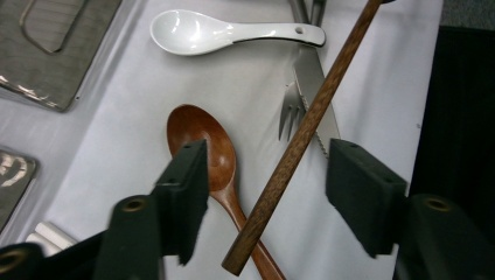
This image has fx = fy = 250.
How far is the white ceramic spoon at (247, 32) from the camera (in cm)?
19.2
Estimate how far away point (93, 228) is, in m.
0.180
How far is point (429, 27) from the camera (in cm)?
19.7
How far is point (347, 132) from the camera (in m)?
0.180
